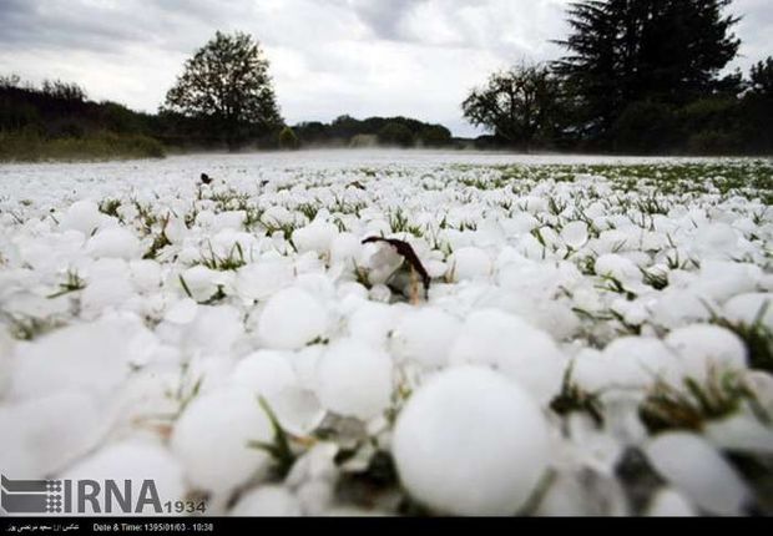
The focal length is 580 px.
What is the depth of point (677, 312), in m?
0.248
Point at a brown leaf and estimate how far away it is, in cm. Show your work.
Position in the image: (407, 256)
Edge pixels: (370, 237), (430, 278)
Apparent size = √((430 - 370)² + (278 - 237)²) = 73 px
True size ≈ 3.2 cm
Distance from the camera = focal length · true size / apparent size = 580 · 3.2 / 73 = 25.4 cm
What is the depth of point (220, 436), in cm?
23.7
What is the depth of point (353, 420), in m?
0.240
